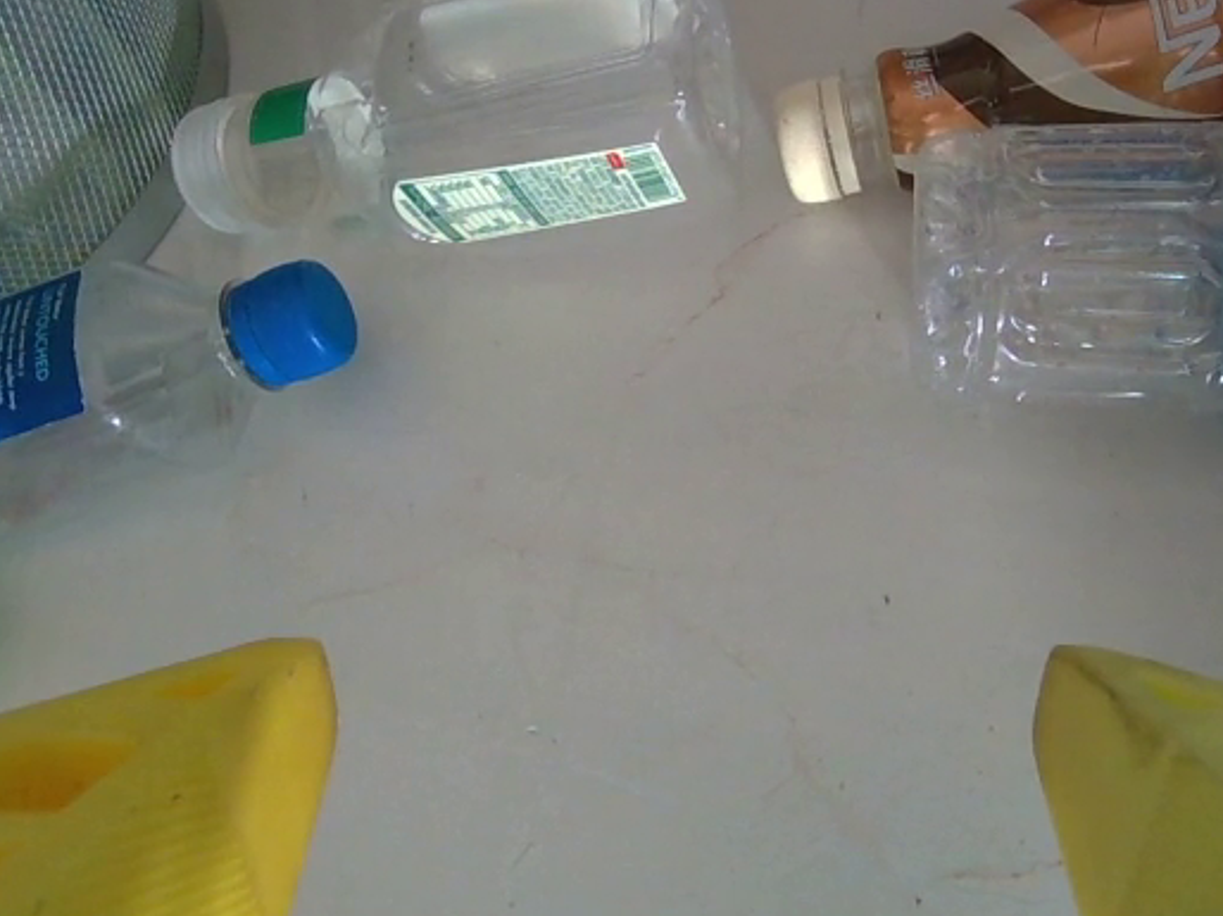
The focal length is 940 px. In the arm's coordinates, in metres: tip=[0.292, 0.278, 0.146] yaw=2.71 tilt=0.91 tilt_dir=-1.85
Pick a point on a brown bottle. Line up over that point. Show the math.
Brown bottle: at (1202, 13)
Spot straight below the gripper: (791, 742)
Error right in the picture ~ 0.100 m
Error up in the picture ~ 0.144 m
Picture right, in the arm's axes = (cos(yaw), sin(yaw)) = (cos(2.71), sin(2.71)) = (-0.908, 0.418)
Picture up, in the arm's axes = (-sin(yaw), cos(yaw)) = (-0.418, -0.908)
Move = error right * picture right + error up * picture up = 0.100 * (-0.908, 0.418) + 0.144 * (-0.418, -0.908) = (-0.151, -0.089) m
New position = tip + move = (0.292, 0.278) + (-0.151, -0.089) = (0.141, 0.189) m
Length of the move = sqrt((-0.151)**2 + (-0.089)**2) = 0.175 m
Lined up to begin with (within 0.02 m)? 0.175 >= 0.02, so no
